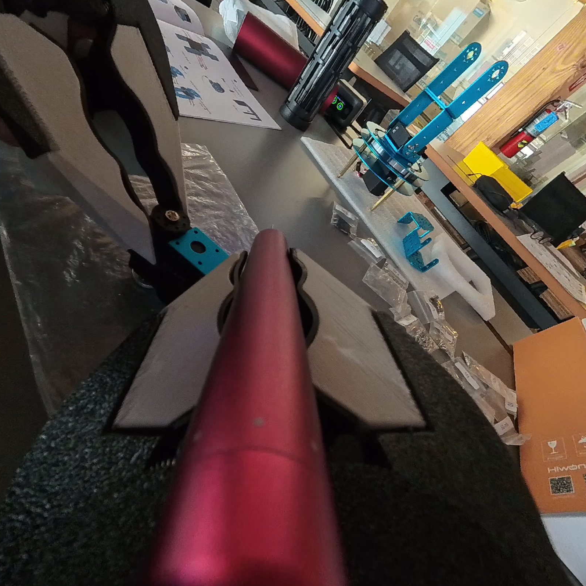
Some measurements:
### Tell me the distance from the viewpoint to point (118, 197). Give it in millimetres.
About 122 millimetres.

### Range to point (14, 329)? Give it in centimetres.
About 12.6 centimetres.

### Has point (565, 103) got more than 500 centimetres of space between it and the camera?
No.

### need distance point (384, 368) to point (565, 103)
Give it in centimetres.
About 281.1 centimetres.

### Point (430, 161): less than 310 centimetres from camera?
Yes.

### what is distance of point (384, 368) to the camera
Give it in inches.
About 3.1 inches.

